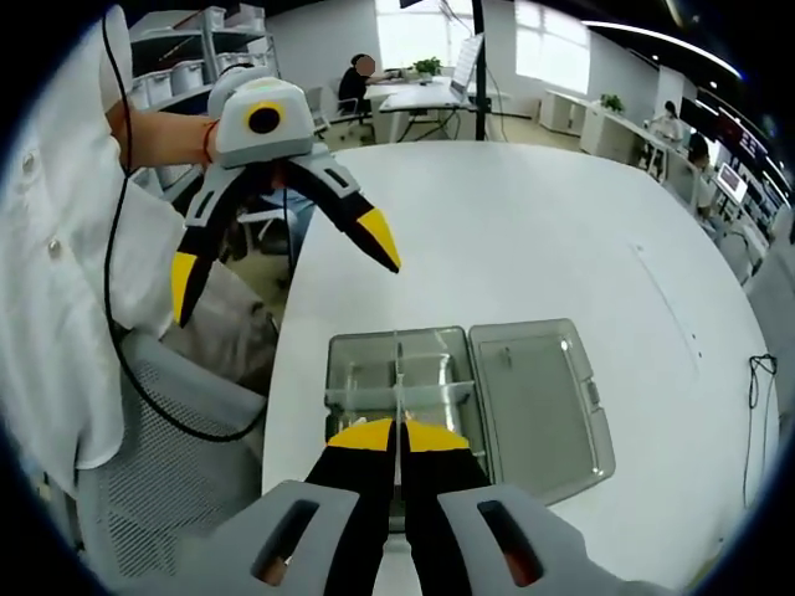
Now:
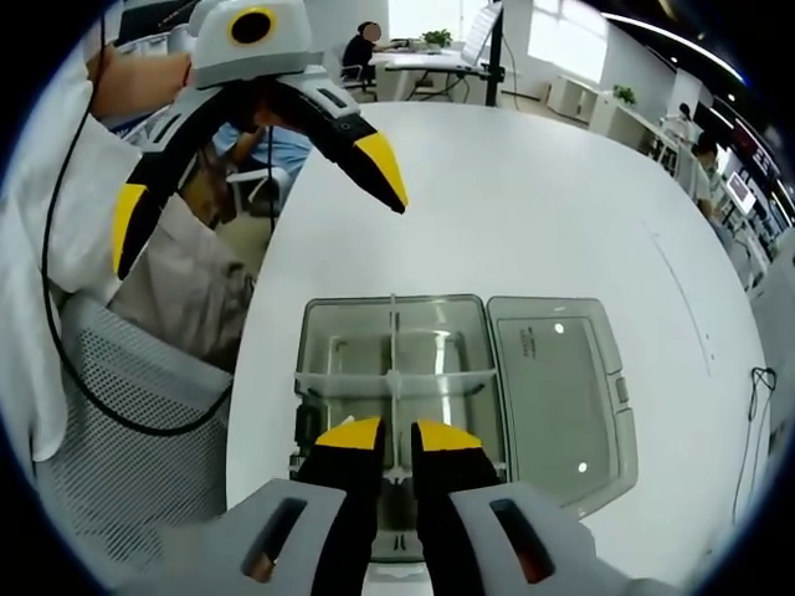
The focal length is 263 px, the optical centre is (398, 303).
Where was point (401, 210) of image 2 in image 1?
[396, 271]
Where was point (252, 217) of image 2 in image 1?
[263, 255]
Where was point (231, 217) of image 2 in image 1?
[243, 255]
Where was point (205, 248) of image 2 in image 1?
[233, 293]
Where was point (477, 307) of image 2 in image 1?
[461, 335]
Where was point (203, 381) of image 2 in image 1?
[242, 403]
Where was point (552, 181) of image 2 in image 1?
[535, 213]
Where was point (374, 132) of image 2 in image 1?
[372, 208]
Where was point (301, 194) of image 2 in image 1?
[315, 247]
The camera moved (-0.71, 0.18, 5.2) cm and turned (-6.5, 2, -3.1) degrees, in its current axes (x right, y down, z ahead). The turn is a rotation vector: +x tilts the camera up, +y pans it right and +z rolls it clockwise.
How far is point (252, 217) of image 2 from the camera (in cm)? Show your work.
Match in image 1: (263, 255)
Lens distortion: too large to triangulate
Depth by eye: about 91.9 cm
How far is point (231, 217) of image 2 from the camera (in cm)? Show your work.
Match in image 1: (243, 255)
Lens distortion: too large to triangulate
Depth by eye: about 93.9 cm
